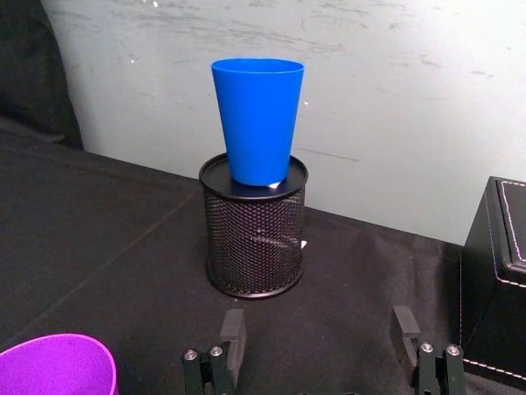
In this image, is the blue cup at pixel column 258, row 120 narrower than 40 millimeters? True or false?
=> False
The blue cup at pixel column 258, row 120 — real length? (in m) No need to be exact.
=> 0.10 meters
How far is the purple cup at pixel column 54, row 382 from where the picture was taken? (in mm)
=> 169 millimeters
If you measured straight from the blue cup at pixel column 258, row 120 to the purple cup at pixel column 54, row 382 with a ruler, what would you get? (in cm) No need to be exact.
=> 18 centimeters
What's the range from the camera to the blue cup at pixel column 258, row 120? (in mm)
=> 233 millimeters
